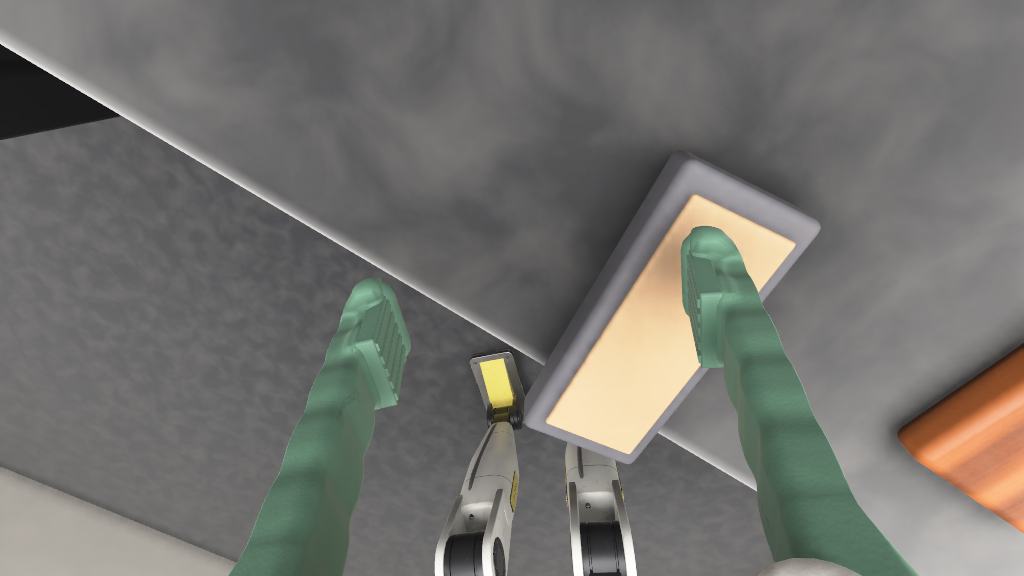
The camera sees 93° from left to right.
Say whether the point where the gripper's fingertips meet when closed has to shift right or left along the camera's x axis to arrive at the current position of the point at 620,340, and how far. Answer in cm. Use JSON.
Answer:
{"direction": "right", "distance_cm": 3.6}

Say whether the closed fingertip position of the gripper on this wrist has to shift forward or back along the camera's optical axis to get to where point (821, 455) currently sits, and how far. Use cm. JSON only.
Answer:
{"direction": "back", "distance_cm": 9.4}

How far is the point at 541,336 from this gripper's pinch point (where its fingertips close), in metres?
0.060

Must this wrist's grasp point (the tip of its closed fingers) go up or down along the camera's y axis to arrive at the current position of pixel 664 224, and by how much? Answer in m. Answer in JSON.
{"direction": "up", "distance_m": 0.026}

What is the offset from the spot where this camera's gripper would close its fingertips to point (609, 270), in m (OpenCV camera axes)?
(0.031, -0.010, 0.026)

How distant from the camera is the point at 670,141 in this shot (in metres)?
0.189

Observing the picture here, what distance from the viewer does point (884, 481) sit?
0.266m

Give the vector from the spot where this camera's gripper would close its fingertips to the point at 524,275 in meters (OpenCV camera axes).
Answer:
(-0.003, -0.008, 0.042)

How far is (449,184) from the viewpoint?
0.659ft

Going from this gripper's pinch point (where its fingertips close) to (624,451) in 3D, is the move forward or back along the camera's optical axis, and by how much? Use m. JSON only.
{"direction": "forward", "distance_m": 0.054}

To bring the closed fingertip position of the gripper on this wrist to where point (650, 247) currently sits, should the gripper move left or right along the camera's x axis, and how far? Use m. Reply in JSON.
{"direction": "right", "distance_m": 0.044}

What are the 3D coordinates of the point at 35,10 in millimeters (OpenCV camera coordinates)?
(-173, -101, 178)

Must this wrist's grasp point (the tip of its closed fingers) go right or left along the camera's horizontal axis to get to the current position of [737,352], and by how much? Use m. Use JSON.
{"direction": "right", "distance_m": 0.043}

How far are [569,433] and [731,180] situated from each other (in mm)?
132

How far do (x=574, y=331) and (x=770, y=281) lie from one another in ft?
0.262

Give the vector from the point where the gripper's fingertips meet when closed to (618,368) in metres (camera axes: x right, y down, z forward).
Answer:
(0.036, 0.032, 0.032)

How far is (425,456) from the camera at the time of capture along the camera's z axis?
135.5 cm

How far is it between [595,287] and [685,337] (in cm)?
4.2

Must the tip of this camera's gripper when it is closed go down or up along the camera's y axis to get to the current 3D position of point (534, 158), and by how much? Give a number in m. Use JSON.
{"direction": "up", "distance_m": 0.054}

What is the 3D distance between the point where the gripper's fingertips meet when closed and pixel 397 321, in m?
0.051
